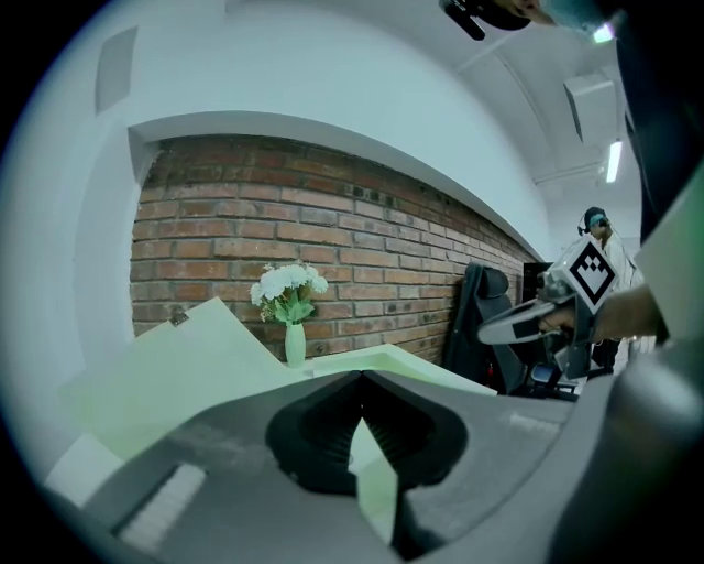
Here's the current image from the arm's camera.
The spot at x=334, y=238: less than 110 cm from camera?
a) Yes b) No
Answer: a) Yes
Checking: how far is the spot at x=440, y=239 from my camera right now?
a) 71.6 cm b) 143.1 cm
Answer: a) 71.6 cm
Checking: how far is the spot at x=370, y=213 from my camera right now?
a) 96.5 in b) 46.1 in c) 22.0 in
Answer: c) 22.0 in
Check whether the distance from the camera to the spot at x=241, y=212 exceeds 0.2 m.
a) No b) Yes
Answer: b) Yes
